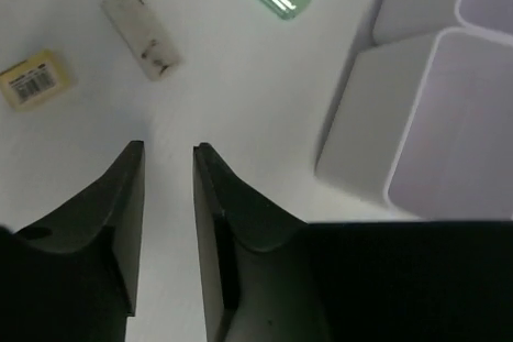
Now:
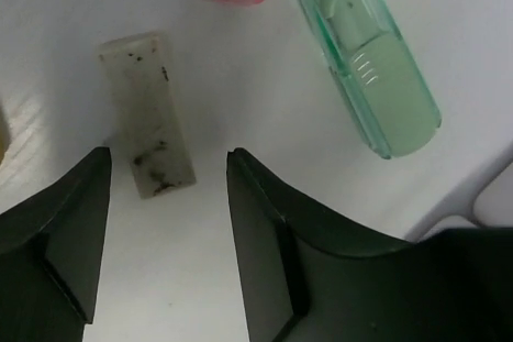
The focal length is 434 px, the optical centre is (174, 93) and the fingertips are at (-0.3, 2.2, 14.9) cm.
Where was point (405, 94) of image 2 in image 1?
out of view
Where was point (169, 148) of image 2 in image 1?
[160, 43]
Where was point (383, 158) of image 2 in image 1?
[288, 17]
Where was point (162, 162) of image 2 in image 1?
[158, 52]
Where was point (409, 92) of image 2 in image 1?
out of view
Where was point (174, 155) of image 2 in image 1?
[164, 46]
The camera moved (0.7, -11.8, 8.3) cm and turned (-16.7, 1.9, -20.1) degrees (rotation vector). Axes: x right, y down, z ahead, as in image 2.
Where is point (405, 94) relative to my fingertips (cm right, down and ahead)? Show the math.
Match in image 1: out of view, so can't triangulate
Depth ≈ 15.1 cm
Right of the camera = (x − centre x) × depth ÷ focal length = (405 − 174) × 15.1 ÷ 434 = 8.0 cm
Down from the camera = (y − centre y) × depth ÷ focal length = (94 − 93) × 15.1 ÷ 434 = 0.0 cm
Offset = (right, down, depth) − fingertips = (8.0, 0.0, 15.1) − (-0.3, 2.2, 14.9) = (8.3, -2.2, 0.2) cm
Between the fingers? no
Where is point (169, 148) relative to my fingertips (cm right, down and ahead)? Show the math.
Match in image 1: (160, 43)
Lens distortion: small
With the camera's turn undone = (160, 43) rotated by (16.7, -1.9, 20.1) degrees = (187, -96)
Shift in y = -96 − 148 = -244 px
Pixels from centre = -96 − 93 = -189 px
Depth = (focal length × move down − pixels from centre × move ahead) ÷ shift = (434 × (-11.8) − (-189) × 8.3) ÷ (-244) = (-5121.2 − (-1568.7)) ÷ (-244) = -3552.5 ÷ (-244) = 14.6 cm
Right of the camera = (x − centre x) × depth ÷ focal length = (169 − 174) × 14.6 ÷ 434 = -0.2 cm
Down from the camera = (y − centre y) × depth ÷ focal length = (148 − 93) × 14.6 ÷ 434 = 1.9 cm
Offset = (right, down, depth) − fingertips = (-0.2, 1.9, 14.6) − (-0.3, 2.2, 14.9) = (0.1, -0.3, -0.3) cm
Between the fingers? yes
